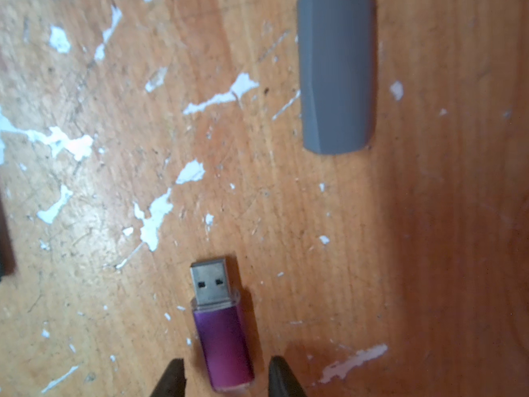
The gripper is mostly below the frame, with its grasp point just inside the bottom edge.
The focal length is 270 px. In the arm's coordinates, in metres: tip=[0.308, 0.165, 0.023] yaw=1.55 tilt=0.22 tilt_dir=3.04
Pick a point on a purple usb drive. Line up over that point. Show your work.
Purple usb drive: at (222, 339)
Going straight down, the gripper lands at: (230, 366)
Error right in the picture ≈ -0.003 m
Error up in the picture ≈ 0.011 m
Picture right, in the arm's axes = (cos(yaw), sin(yaw)) = (cos(1.55), sin(1.55)) = (0.021, 1.000)
Picture up, in the arm's axes = (-sin(yaw), cos(yaw)) = (-1.000, 0.021)
Move = error right × picture right + error up × picture up = -0.003 × (0.021, 1.000) + 0.011 × (-1.000, 0.021) = (-0.011, -0.003) m
Target = tip + move = (0.308, 0.165) + (-0.011, -0.003) = (0.297, 0.162) m
Length of the move = √((-0.011)² + (-0.003)²) = 0.011 m
Lined up already (within 0.02 m)? 0.011 < 0.02, so yes
